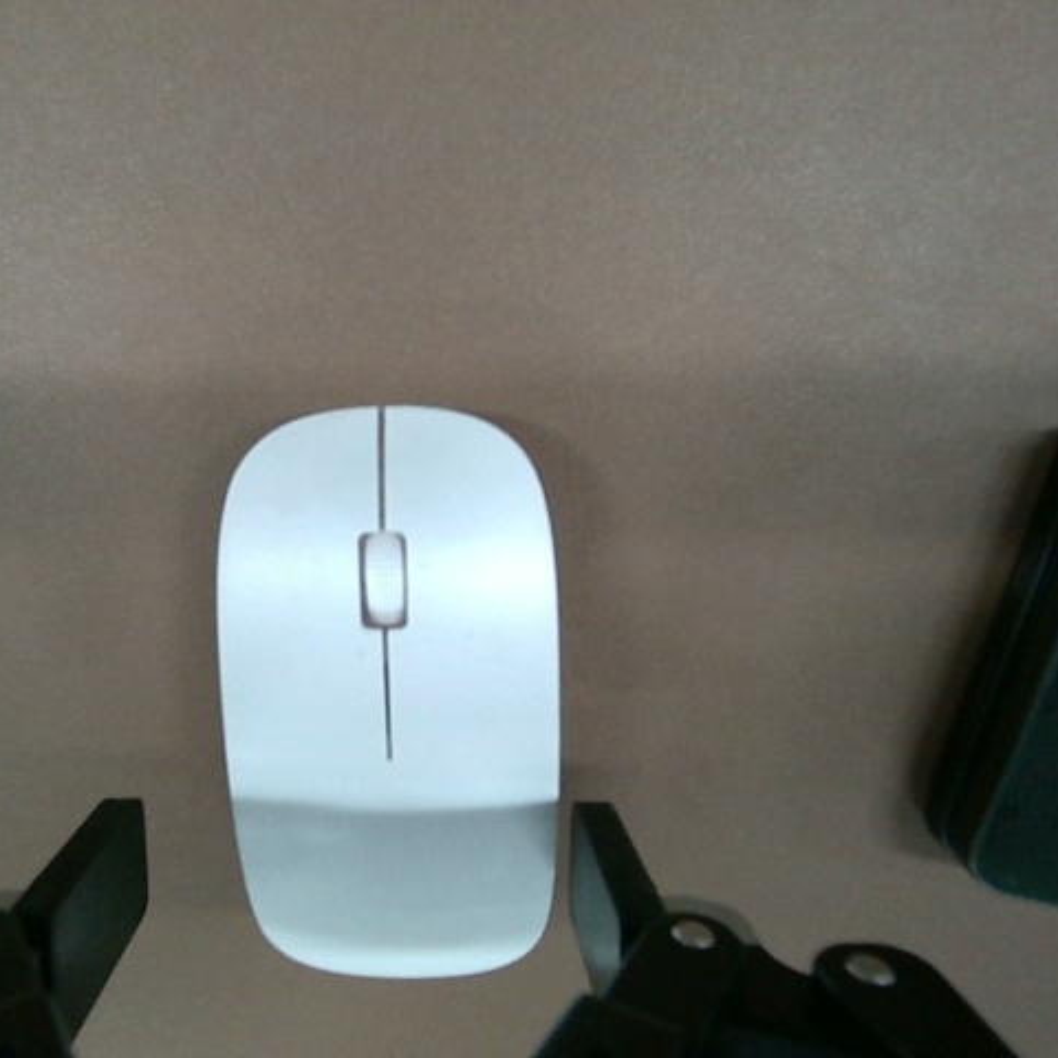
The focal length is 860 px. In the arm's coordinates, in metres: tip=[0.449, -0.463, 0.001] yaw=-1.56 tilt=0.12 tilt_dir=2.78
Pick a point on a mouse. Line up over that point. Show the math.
Mouse: pixel (384, 662)
Spot straight below the gripper: (356, 861)
Offset right in the picture: about 0.008 m
Offset up in the picture: about 0.047 m
Picture right, in the arm's axes = (cos(yaw), sin(yaw)) = (cos(-1.56), sin(-1.56)) = (0.011, -1.000)
Picture up, in the arm's axes = (-sin(yaw), cos(yaw)) = (1.000, 0.011)
Move = offset right * picture right + offset up * picture up = 0.008 * (0.011, -1.000) + 0.047 * (1.000, 0.011) = (0.047, -0.007) m
Target = tip + move = (0.449, -0.463) + (0.047, -0.007) = (0.496, -0.470) m
Distance to move = sqrt(0.047^2 + (-0.007)^2) = 0.048 m
Already lined up (within 0.02 m)? 0.048 >= 0.02, so no
